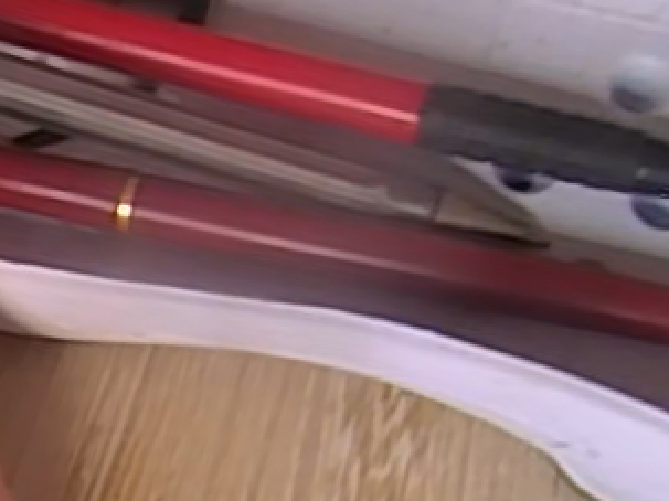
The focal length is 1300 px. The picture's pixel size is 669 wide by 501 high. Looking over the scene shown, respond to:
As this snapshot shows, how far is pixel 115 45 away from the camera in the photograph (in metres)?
0.181

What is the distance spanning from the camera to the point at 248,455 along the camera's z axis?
7.39 inches

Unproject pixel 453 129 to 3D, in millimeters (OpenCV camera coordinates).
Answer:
(16, -16, 179)

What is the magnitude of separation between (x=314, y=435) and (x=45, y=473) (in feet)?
0.130

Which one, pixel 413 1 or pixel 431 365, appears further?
pixel 413 1

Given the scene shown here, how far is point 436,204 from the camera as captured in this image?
17.4cm

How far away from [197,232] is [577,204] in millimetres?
52

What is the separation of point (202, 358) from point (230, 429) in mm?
12

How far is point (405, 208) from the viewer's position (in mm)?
174

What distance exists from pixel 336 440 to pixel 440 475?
16 millimetres

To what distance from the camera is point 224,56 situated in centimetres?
18.0

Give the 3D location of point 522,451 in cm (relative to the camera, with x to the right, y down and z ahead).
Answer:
(2.7, 2.9, 19.2)

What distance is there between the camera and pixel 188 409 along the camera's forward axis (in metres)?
0.190

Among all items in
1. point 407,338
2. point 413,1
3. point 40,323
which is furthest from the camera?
point 413,1

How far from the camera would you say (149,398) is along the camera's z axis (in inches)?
7.46

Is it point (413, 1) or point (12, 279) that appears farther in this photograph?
point (413, 1)

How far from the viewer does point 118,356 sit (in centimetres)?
19.1

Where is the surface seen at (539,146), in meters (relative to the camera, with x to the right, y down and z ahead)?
(0.027, -0.014, 0.177)

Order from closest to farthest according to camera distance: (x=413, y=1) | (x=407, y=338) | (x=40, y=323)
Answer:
(x=407, y=338) < (x=40, y=323) < (x=413, y=1)

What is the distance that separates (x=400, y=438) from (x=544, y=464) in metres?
0.021

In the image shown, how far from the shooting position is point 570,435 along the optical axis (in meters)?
0.156

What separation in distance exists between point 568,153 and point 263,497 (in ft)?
0.209
